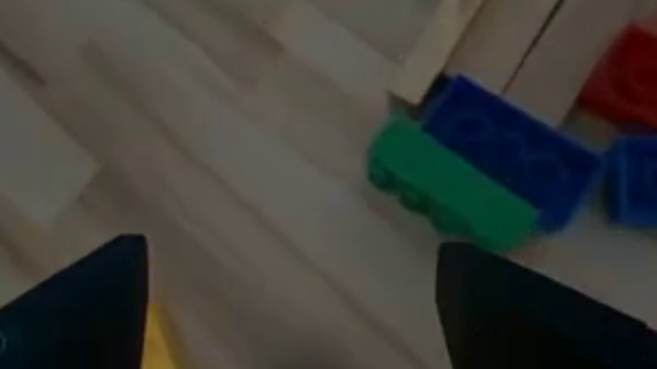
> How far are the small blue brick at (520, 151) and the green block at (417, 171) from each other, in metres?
0.040 m.
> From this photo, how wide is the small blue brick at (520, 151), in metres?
0.029 m.
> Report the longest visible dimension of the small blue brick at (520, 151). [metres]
0.064 m.
